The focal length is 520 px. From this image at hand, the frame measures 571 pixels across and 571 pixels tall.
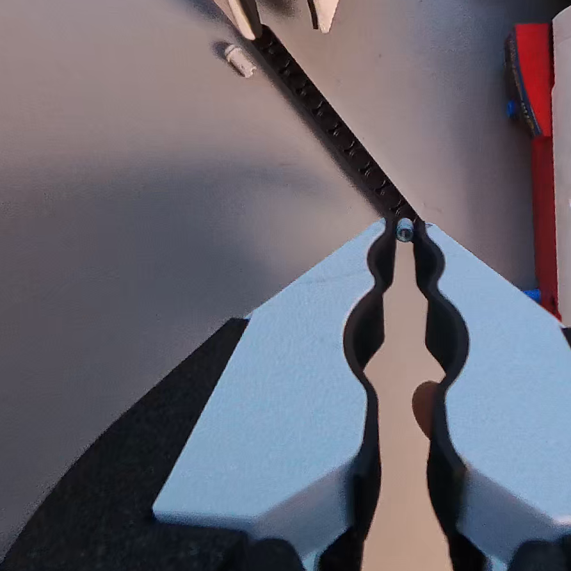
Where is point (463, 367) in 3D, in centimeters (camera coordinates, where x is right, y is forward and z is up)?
(3.0, 8.1, -1.4)

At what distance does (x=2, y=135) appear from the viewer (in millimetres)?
196

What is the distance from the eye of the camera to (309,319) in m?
0.10

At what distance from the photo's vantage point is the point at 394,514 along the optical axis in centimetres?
18.9

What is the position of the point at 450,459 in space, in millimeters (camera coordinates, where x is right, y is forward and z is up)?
(23, 68, -24)

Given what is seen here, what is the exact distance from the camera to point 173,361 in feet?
0.65

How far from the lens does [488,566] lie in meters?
0.18

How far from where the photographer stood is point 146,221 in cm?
19.1

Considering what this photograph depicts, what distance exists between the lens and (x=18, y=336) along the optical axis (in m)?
0.21

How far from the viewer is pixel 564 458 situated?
0.06 metres

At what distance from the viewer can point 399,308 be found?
0.18 metres

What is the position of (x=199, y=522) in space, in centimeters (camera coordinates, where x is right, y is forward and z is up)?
(-0.9, 6.8, -2.9)
